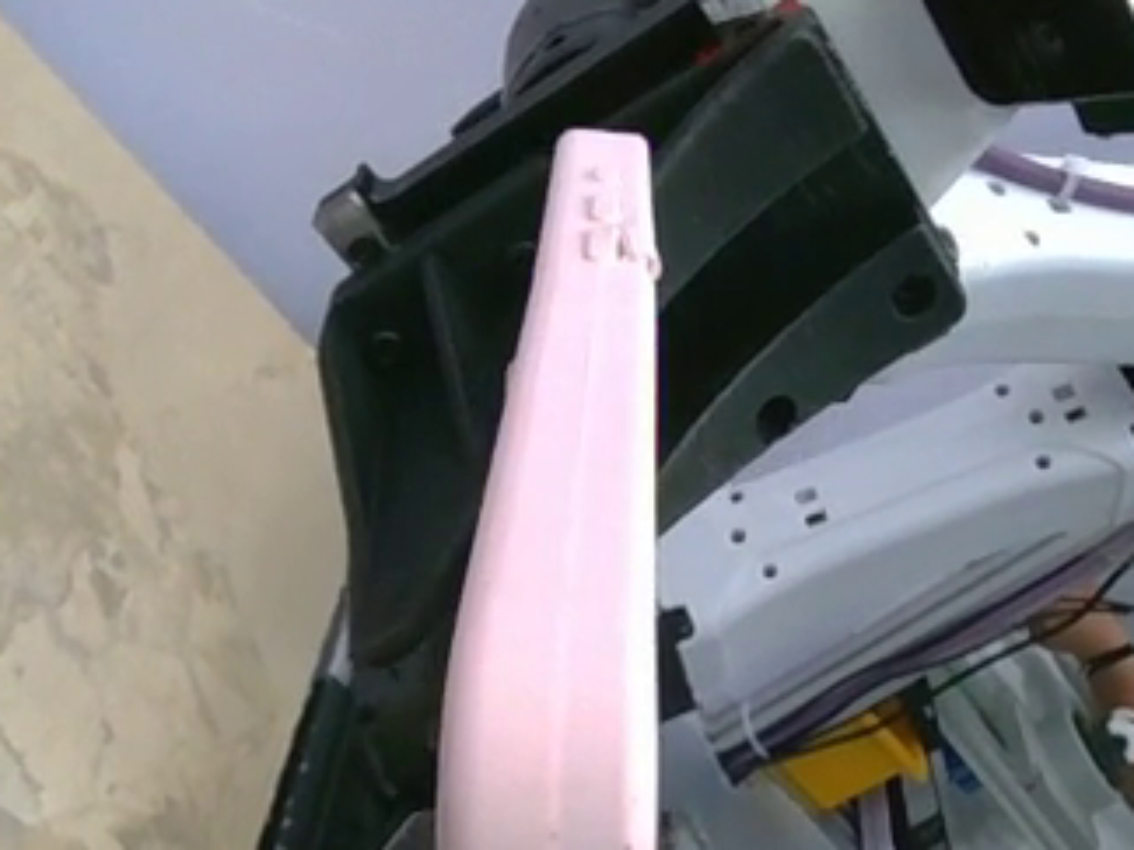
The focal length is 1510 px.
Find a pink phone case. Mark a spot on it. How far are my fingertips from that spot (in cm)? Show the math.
Where the fingertips would meet: at (562, 839), depth ≈ 14.8 cm
Pink phone case: at (551, 683), depth ≈ 9.4 cm
Ahead = object depth - fingertip depth = 9.4 - 14.8 = -5.4 cm
Right of the fingertips ≈ 0.2 cm
Down from the fingertips ≈ -1.9 cm
Distance = sqrt(ahead^2 + right^2 + down^2) = sqrt((-5.4)^2 + 0.2^2 + (-1.9)^2) = 5.7 cm
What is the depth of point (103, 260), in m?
0.668
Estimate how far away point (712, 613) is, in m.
0.556
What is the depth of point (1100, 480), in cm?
55.1
